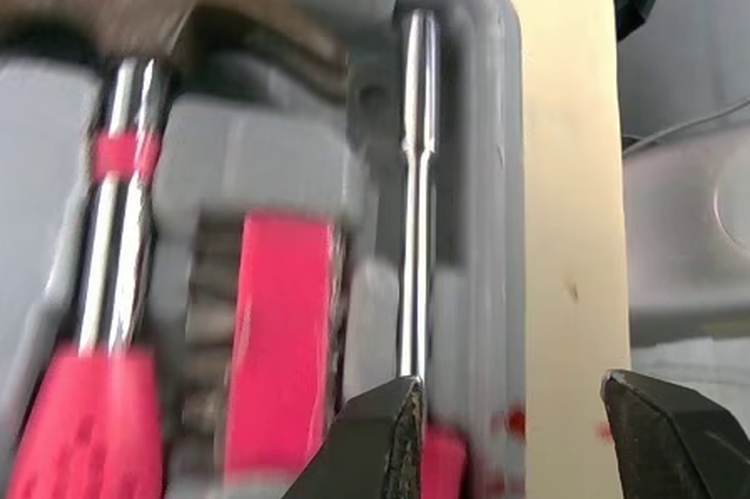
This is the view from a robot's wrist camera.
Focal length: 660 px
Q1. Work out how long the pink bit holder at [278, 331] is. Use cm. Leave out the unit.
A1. 4.5

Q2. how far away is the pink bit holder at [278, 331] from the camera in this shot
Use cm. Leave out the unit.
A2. 11.3

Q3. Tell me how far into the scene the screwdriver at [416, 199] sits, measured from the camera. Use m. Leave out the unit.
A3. 0.129

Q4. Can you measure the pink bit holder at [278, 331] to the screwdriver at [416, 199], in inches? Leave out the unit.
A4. 1.5

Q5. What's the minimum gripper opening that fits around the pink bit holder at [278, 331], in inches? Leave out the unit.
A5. 0.6

